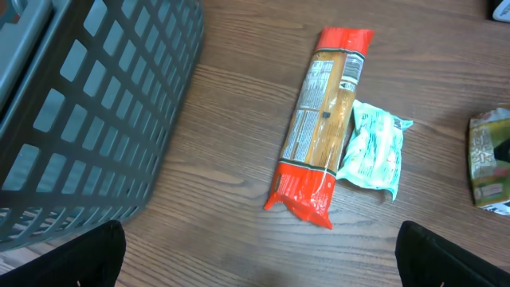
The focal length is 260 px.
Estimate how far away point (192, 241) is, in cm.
35.1
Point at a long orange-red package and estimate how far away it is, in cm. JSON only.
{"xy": [307, 168], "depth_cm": 33.3}
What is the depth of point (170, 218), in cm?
36.2
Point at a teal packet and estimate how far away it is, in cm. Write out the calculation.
Location: (372, 159)
Opposite edges: (348, 143), (400, 155)
Apparent size = √((400 − 348)² + (155 − 143)²) = 53 px
Physical size ≈ 6.6 cm
Depth = focal length × physical size ÷ apparent size = 260 × 6.6 ÷ 53 = 32.4 cm
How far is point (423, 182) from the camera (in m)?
0.354
